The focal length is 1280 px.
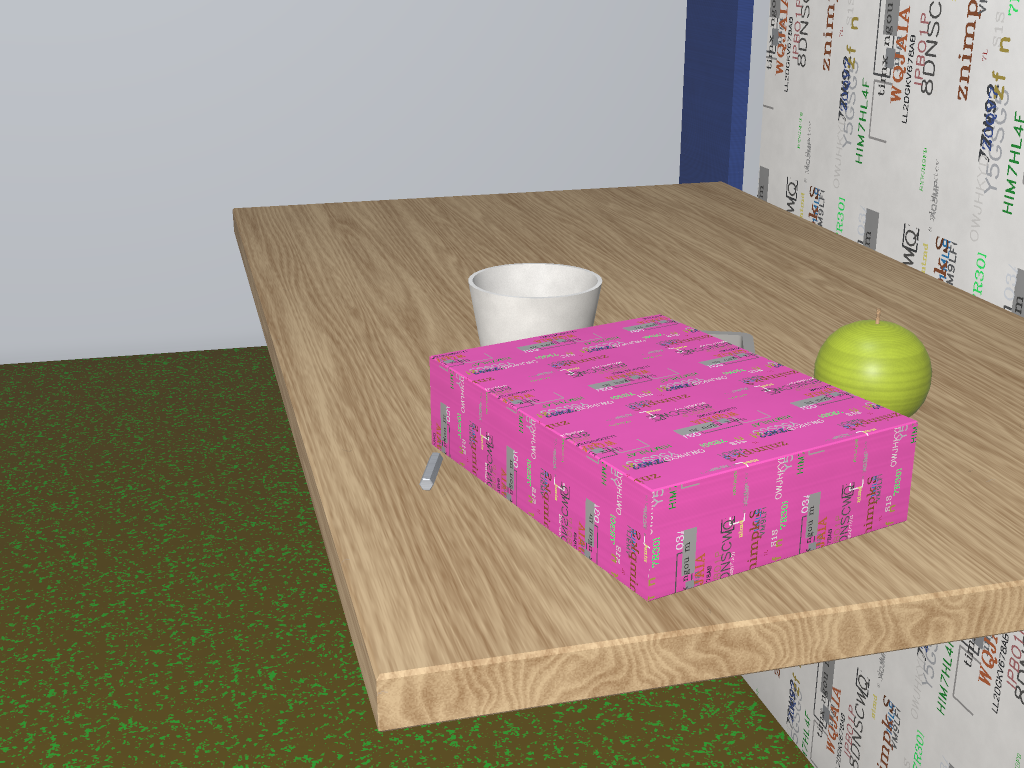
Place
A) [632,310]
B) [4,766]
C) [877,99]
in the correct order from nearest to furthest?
[632,310] < [877,99] < [4,766]

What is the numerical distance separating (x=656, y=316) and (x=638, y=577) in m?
0.280

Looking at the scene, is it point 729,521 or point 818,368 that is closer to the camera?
point 729,521

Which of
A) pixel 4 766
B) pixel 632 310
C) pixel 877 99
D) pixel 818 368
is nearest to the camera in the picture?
pixel 818 368

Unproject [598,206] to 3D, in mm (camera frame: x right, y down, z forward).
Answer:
(100, -205, 1478)

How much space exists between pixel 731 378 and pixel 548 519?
0.143 m

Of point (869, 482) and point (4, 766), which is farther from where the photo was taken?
point (4, 766)

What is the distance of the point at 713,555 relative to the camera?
0.632 meters

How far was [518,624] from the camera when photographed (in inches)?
23.61

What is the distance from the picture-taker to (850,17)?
139.1 cm

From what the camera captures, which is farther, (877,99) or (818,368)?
(877,99)

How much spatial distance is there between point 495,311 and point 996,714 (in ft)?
2.391

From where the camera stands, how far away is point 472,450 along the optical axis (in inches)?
29.75

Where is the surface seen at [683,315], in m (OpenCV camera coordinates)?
(0.143, -0.057, 1.069)

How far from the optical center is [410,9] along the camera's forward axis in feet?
10.081

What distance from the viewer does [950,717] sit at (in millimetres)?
1324

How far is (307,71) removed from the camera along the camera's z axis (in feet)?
10.061

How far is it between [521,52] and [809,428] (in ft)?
8.656

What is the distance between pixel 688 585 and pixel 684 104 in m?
2.273

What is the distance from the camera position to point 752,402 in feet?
2.322

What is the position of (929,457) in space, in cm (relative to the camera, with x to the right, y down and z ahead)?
(25.7, 4.5, 78.6)

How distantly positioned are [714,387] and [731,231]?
2.165 feet

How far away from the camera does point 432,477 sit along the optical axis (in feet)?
2.439
